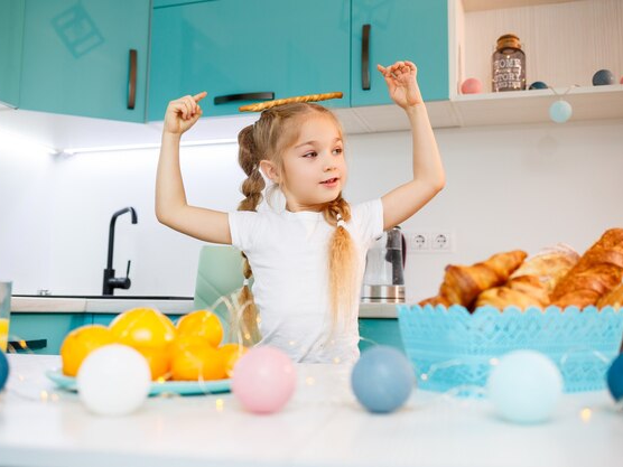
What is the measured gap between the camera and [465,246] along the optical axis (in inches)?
89.8

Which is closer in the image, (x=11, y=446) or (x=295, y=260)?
(x=11, y=446)

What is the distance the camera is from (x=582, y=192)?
220 cm

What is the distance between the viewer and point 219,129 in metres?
2.40

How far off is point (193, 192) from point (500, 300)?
2141 mm

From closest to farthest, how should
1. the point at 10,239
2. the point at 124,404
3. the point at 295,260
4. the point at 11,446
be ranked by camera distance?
1. the point at 11,446
2. the point at 124,404
3. the point at 295,260
4. the point at 10,239

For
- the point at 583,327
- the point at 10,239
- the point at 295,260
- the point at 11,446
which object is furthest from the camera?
the point at 10,239

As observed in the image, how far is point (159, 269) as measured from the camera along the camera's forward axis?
8.64 ft

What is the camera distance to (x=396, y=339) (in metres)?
1.82

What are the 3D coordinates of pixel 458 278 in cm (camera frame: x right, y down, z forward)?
(13, 4, 61)

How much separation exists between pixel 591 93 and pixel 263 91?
1.01 meters

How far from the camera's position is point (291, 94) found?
217 cm

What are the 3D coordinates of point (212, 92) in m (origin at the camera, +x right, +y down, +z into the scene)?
(-0.33, -0.48, 2.26)

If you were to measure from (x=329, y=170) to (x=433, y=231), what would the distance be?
975 mm

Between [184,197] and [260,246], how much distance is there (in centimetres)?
20

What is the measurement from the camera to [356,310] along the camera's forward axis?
143cm

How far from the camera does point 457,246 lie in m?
2.29

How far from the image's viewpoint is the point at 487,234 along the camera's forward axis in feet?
7.43

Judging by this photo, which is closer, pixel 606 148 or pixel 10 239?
pixel 606 148

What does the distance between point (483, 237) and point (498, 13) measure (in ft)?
2.57

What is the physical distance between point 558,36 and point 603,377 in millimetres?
1897

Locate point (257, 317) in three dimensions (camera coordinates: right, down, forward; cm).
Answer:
(-12, 18, 142)

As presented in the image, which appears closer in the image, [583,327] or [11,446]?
[11,446]
